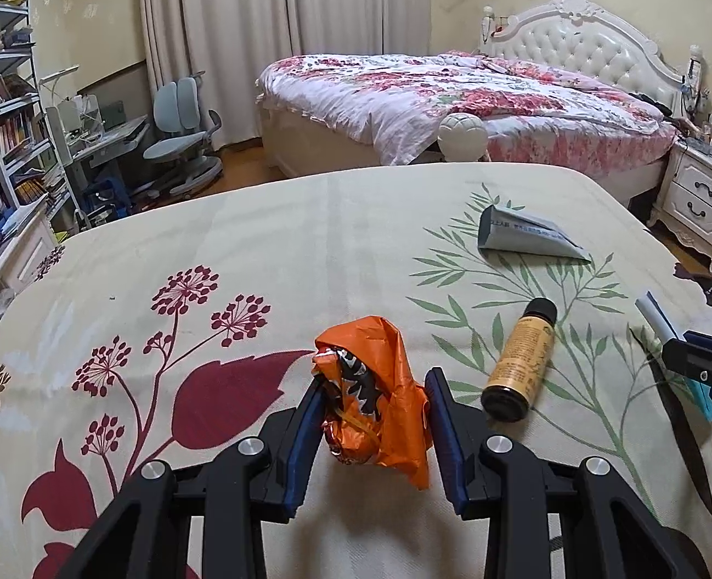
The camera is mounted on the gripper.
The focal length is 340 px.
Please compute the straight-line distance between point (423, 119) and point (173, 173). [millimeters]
2203 millimeters
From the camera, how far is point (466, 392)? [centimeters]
15.0 centimeters
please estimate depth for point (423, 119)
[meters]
0.583 meters
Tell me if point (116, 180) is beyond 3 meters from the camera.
No
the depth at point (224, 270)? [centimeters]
24.3 centimeters
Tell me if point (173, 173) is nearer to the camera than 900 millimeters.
No
